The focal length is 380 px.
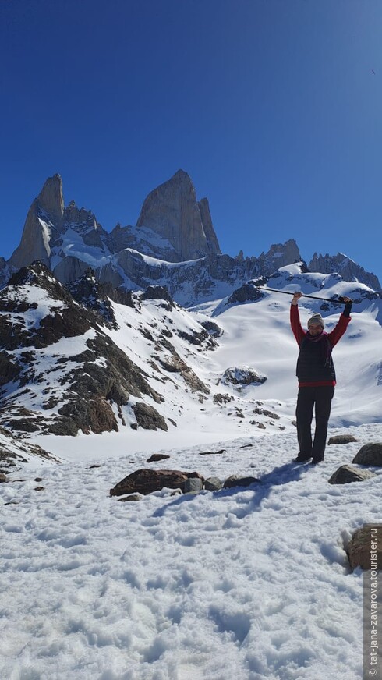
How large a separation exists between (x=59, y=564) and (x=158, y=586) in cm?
169

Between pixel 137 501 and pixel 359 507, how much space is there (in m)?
4.47

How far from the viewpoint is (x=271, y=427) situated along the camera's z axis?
7725 centimetres

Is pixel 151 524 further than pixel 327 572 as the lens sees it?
Yes

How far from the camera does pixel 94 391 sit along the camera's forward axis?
43500 millimetres

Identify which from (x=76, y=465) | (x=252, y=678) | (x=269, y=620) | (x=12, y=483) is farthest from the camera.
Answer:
(x=76, y=465)

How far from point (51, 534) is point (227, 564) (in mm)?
3416

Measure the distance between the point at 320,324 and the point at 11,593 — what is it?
8489 mm

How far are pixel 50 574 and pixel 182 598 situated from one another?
6.75 ft

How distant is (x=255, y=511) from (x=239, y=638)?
10.1 ft

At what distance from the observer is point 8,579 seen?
5.37m

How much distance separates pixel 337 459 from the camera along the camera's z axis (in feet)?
32.1

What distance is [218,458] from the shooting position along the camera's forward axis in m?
12.5

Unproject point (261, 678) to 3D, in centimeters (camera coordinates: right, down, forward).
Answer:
(63, 300, 342)

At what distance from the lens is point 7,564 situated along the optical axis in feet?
19.3

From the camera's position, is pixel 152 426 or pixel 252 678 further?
pixel 152 426

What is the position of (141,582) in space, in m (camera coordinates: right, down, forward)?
(-0.65, 3.17, 5.04)

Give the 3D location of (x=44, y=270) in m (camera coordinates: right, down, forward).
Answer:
(-26.39, -12.45, 69.44)

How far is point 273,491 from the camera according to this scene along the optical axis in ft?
25.9

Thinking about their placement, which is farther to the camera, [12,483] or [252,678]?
[12,483]

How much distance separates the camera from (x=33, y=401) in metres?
39.0

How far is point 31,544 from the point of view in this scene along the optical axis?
6.59m

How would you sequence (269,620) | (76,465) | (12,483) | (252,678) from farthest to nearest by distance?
(76,465) > (12,483) > (269,620) > (252,678)
